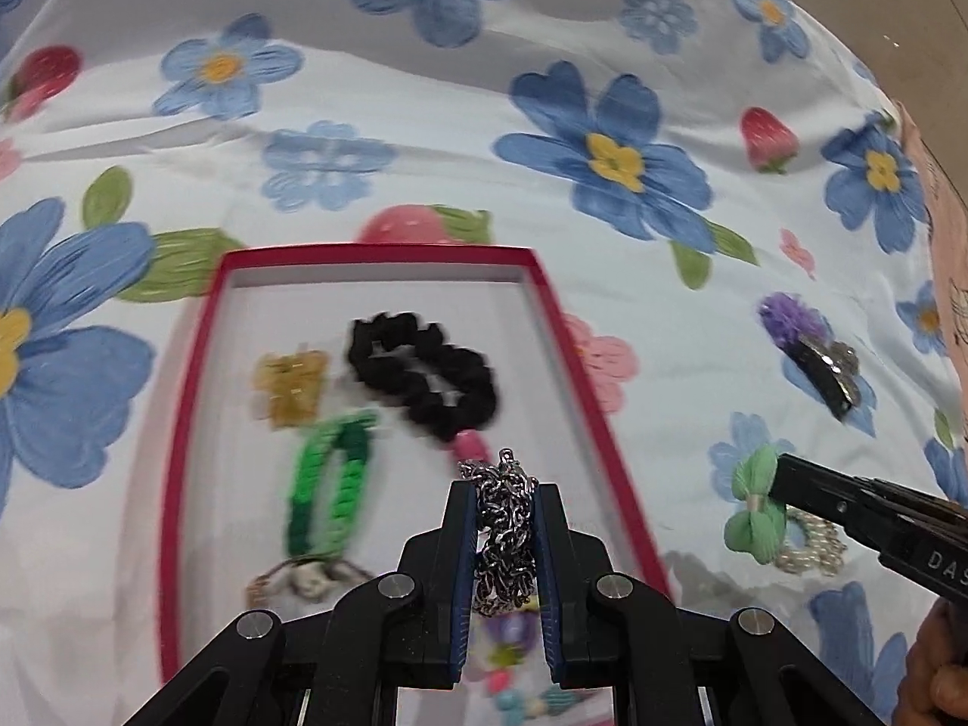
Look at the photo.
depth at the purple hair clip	399mm.
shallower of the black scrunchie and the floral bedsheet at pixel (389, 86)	The black scrunchie.
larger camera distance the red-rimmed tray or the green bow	The red-rimmed tray.
